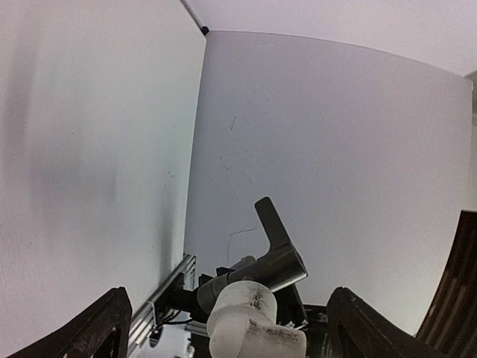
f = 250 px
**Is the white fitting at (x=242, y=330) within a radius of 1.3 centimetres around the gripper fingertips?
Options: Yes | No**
No

